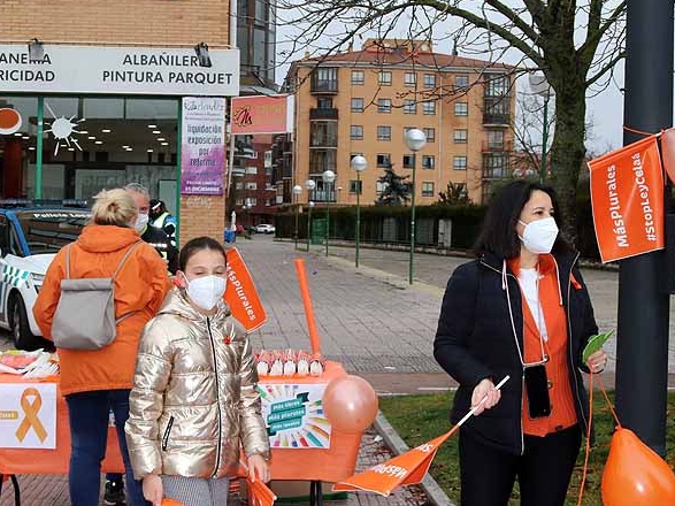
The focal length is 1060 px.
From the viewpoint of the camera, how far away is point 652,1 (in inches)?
180

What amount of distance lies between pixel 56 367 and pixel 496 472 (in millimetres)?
2896

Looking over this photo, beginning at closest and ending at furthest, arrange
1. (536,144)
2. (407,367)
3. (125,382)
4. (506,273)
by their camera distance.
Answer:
1. (506,273)
2. (125,382)
3. (407,367)
4. (536,144)

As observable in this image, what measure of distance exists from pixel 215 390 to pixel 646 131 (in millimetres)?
2110

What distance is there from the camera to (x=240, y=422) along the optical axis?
4175 mm

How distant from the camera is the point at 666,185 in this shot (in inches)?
177

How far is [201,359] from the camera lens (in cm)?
407

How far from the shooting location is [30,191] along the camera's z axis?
63.5 ft

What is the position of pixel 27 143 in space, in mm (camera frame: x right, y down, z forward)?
(-5722, -2022, 19313)

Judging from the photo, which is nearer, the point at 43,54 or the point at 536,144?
the point at 43,54

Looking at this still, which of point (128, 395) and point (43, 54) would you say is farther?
point (43, 54)

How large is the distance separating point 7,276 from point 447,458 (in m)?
7.55

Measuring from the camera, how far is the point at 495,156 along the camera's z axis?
76.8 meters

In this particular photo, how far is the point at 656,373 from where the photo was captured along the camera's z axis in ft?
14.9

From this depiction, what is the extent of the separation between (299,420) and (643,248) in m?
2.23

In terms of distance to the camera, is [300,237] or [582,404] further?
[300,237]

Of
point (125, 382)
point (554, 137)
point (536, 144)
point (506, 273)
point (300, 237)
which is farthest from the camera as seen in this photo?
point (300, 237)

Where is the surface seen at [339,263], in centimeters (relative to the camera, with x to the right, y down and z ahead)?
(8, 38, 3736)

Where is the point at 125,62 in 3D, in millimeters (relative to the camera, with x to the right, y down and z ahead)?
(-3771, -3391, 18693)

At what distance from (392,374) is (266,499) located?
786cm

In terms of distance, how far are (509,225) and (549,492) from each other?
39.3 inches

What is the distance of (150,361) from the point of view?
4.01m

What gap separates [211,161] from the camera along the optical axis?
61.5 ft
